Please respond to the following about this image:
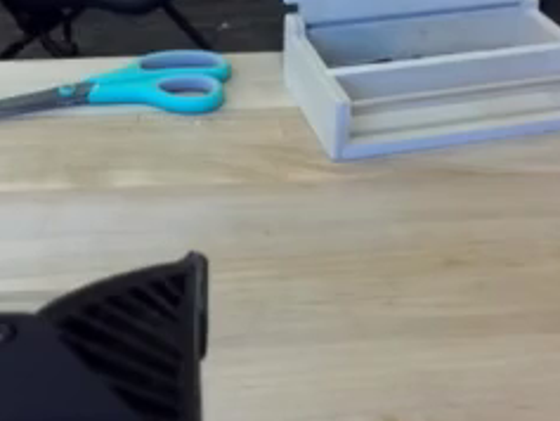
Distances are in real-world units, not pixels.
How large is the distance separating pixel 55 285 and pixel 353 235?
158mm

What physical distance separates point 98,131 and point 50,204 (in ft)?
0.258

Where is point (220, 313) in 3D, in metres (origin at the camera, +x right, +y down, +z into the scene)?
(-0.029, 0.049, 0.413)

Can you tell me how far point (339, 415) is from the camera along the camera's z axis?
1.207 ft

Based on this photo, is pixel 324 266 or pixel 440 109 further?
pixel 440 109

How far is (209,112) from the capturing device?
560mm

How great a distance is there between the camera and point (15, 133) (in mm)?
536

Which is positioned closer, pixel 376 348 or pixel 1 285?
pixel 376 348

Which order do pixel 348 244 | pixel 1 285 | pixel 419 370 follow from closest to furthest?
1. pixel 419 370
2. pixel 1 285
3. pixel 348 244

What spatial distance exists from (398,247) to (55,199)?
0.192 metres

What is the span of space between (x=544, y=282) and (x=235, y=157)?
189mm

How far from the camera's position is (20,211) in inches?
18.64

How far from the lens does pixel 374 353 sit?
395 mm

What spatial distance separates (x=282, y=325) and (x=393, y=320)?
2.07 inches

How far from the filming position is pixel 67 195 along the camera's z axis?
486 mm

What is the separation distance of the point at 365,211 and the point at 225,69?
171mm

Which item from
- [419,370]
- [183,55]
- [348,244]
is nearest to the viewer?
[419,370]

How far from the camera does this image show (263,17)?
104.30 inches

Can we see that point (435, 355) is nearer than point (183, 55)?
Yes

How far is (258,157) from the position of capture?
51.8 centimetres

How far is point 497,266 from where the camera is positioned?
0.446m

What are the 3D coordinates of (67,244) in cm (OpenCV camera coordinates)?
(-11.3, 1.8, 45.0)

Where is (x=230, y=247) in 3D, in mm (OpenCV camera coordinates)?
(-26, 19, 451)
